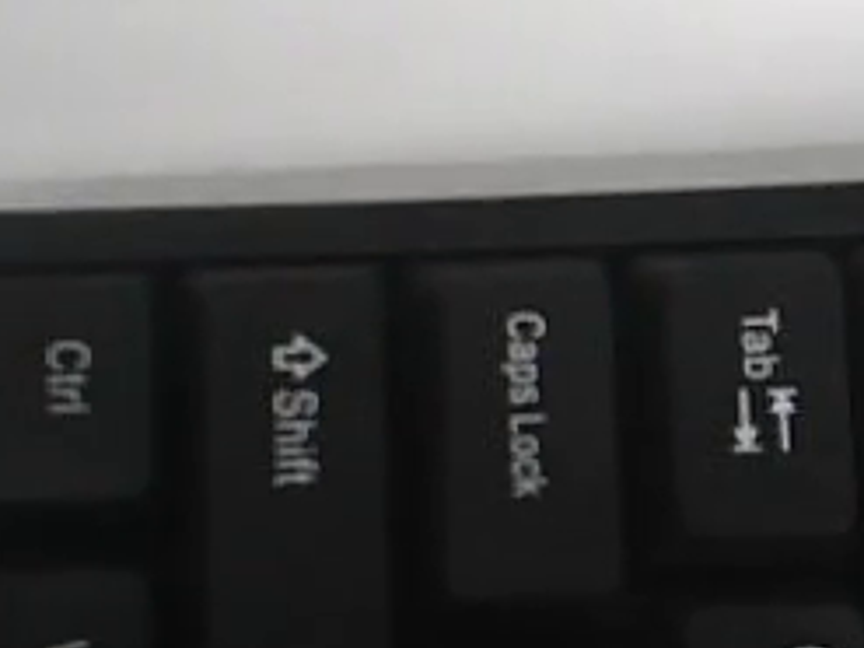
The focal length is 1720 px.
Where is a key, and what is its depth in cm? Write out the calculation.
Location: (292, 432)
Opposite edges: (202, 501), (388, 497)
Size in the image = sqrt((388 - 202)^2 + (501 - 497)^2) = 186 px
Physical size ≈ 1.5 cm
Distance = focal length * physical size / size in the image = 1720 * 1.5 / 186 = 13.9 cm
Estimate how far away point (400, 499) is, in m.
0.137
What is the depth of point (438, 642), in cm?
13.5
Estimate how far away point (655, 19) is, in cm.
16.3
